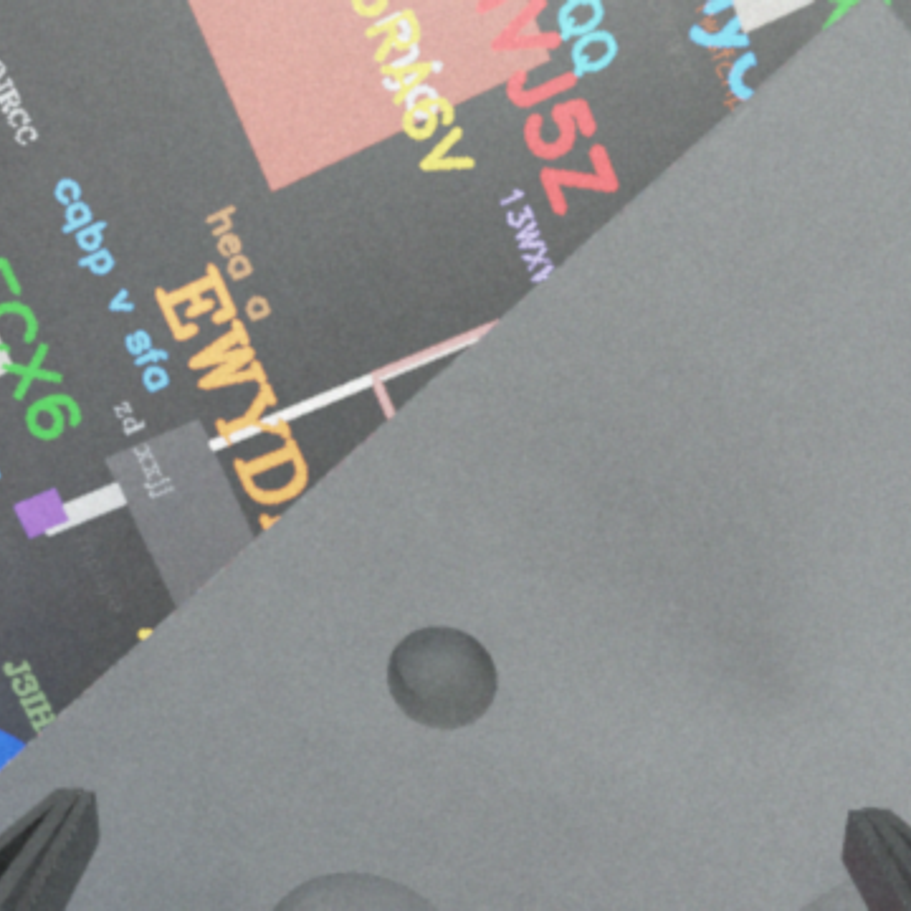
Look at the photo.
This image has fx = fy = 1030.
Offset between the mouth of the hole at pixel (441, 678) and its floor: 0.8 centimetres
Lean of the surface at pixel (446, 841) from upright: 90°
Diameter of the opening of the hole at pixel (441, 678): 1.7 centimetres
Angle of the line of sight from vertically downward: 14°
